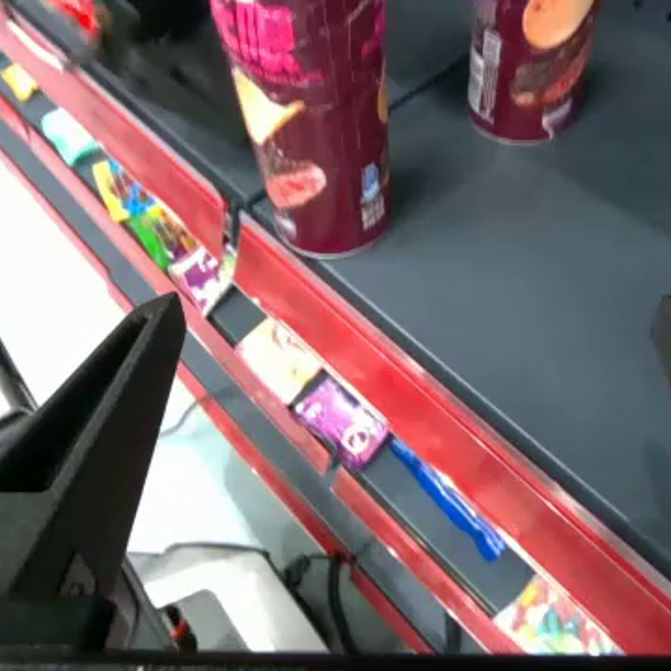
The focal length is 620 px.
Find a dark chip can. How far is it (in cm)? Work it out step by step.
Position in the image: (530, 40)
Opposite edges: (469, 67), (581, 73)
Size in pixels = √((581 - 469)² + (73 - 67)²) = 112 px
Physical size ≈ 5.8 cm
Distance = focal length × physical size / size in pixels = 620 × 5.8 / 112 = 32.1 cm
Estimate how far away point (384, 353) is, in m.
0.294
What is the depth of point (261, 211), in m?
0.350
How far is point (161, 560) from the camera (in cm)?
107.8
